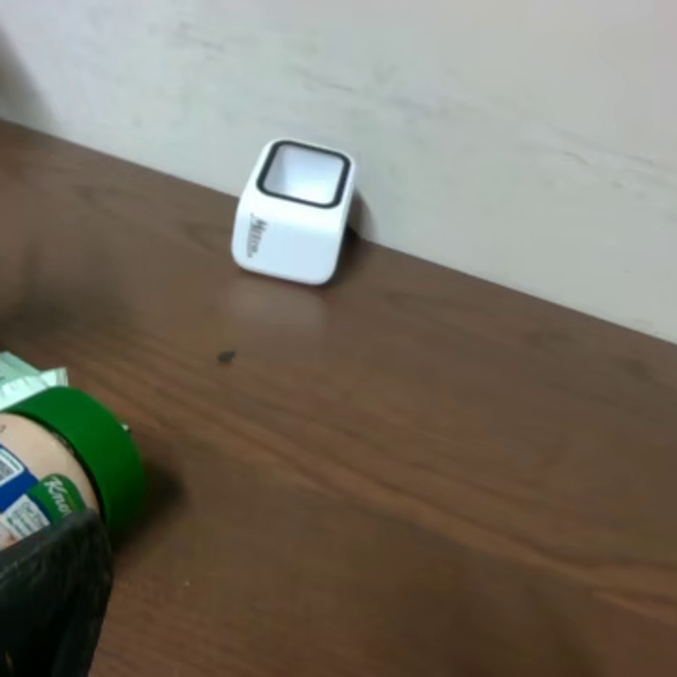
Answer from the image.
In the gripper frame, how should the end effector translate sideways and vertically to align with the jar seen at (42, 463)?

It's 13cm to the left and 6cm down in the gripper's frame.

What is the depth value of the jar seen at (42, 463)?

I'd estimate 22cm.

